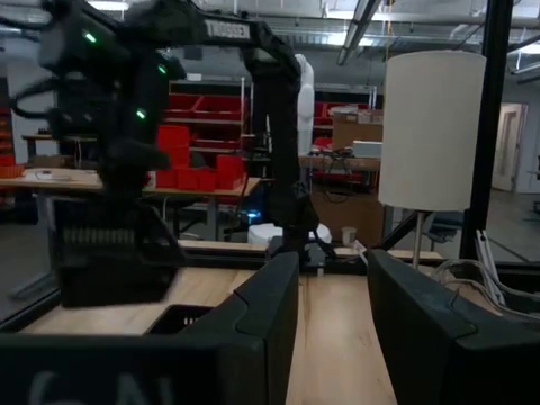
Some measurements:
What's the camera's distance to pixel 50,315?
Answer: Approx. 54.8 centimetres.
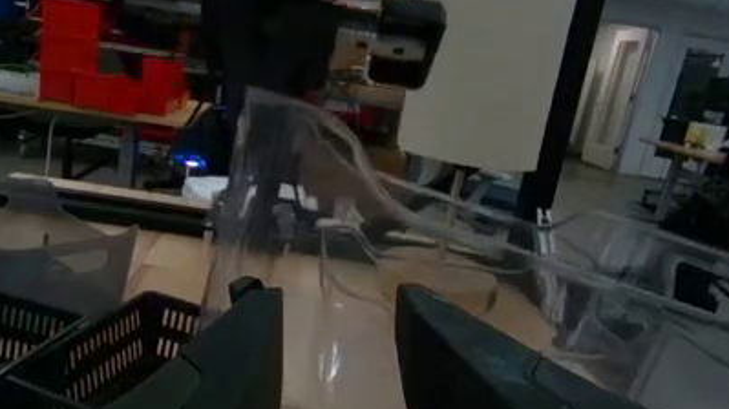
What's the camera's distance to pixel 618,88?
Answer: Approx. 518.6 centimetres.
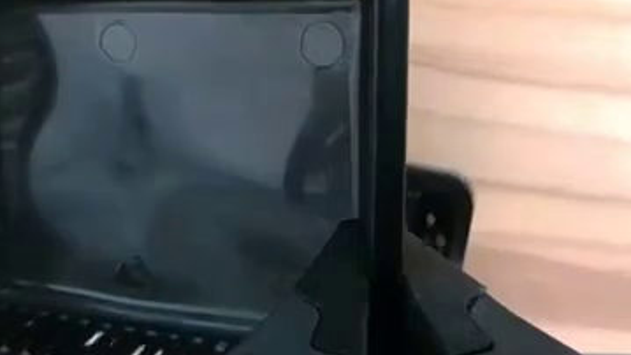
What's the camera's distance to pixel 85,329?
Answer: Approx. 20.2 centimetres.
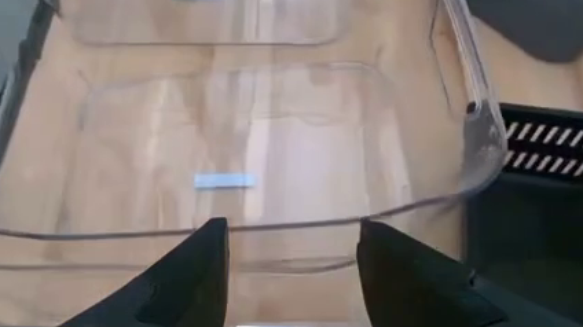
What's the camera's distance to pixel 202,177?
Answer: Approx. 29.4 centimetres.
